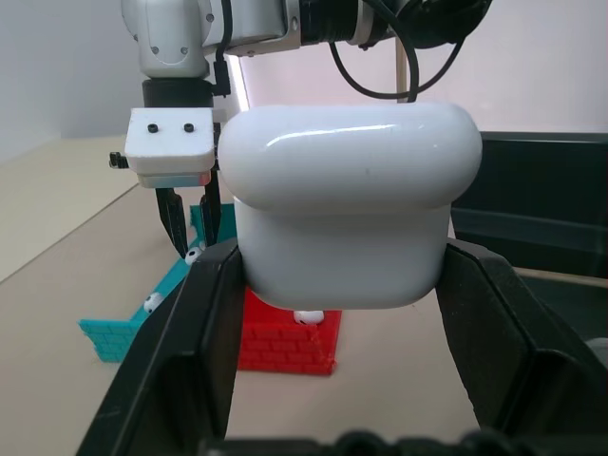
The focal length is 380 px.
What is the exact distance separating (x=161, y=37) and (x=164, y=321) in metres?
0.222

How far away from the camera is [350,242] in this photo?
8.4 centimetres

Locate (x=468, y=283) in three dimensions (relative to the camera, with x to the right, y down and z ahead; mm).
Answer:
(35, 11, 78)

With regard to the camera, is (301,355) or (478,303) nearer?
(478,303)

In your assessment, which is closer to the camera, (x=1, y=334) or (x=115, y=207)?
(x=1, y=334)

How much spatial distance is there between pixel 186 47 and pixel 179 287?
0.697ft

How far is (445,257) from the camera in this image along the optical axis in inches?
3.53

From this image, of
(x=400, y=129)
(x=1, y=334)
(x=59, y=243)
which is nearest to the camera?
(x=400, y=129)

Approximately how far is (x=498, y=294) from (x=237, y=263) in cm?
5.5

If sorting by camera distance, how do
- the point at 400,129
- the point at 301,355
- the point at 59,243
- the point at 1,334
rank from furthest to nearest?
the point at 59,243 > the point at 1,334 > the point at 301,355 > the point at 400,129

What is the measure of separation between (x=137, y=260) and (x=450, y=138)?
317mm

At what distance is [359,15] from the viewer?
0.275 meters

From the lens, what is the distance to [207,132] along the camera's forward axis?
215 mm

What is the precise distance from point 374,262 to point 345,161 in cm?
2.8

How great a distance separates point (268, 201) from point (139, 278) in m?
0.267

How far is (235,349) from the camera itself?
0.272 ft

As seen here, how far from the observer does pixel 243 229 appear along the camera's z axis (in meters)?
0.086

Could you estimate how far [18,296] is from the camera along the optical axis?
12.22 inches

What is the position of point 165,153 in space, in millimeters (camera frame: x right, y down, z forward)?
(-75, -42, 203)

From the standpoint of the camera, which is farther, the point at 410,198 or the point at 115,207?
the point at 115,207

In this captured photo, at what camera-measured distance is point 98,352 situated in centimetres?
22.7

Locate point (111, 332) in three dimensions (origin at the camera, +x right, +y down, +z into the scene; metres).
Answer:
(-0.112, 0.061, 0.217)

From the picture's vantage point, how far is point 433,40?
27.9 cm
